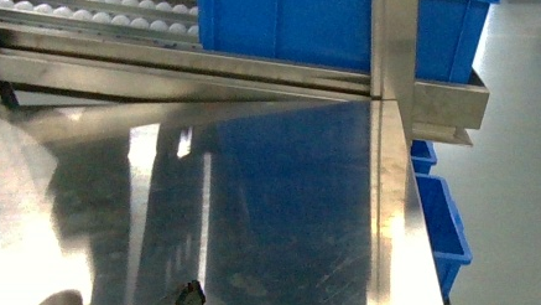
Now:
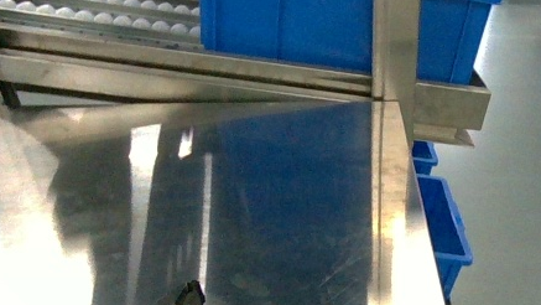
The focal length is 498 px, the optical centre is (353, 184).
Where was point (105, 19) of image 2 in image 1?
[104, 18]
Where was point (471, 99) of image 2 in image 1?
[469, 98]
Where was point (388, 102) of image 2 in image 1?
[386, 101]
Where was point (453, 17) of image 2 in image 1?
[452, 17]
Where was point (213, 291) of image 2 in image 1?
[212, 291]
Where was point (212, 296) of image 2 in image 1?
[210, 296]
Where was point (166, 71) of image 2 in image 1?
[164, 70]
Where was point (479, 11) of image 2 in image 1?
[478, 10]
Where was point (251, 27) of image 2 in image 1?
[250, 27]
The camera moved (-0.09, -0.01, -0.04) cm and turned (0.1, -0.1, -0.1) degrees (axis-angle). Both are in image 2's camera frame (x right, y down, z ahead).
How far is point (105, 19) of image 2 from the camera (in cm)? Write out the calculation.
In image 1: (104, 18)
Lens distortion: small
Corrected for the turn = (104, 18) rotated by (-0.1, 0.1, 0.1) degrees = (106, 19)
Disparity in x = 106 - 105 = 1 px, too small to triangulate
Depth by eye ≈ 95.6 cm
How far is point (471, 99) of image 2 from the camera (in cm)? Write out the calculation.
In image 1: (469, 98)
Lens distortion: small
Corrected for the turn = (469, 98) rotated by (-0.1, 0.1, 0.1) degrees = (470, 99)
Disparity in x = 470 - 471 = -1 px, too small to triangulate
Depth by eye ≈ 81.8 cm
